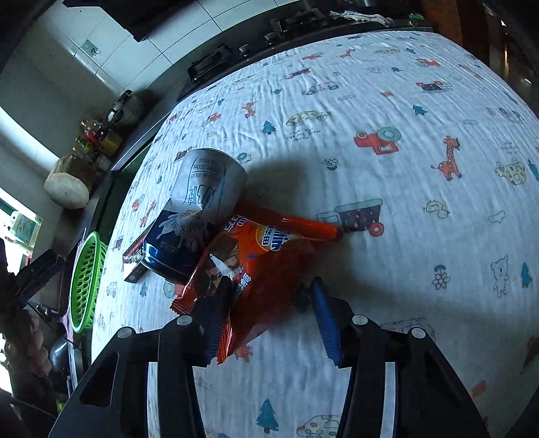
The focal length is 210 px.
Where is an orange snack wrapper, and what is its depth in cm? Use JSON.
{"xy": [264, 260], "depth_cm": 11.5}
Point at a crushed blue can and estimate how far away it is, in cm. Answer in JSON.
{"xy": [210, 181], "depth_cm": 14.8}
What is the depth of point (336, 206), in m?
0.150
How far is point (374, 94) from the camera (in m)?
0.179
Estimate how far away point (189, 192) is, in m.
0.154
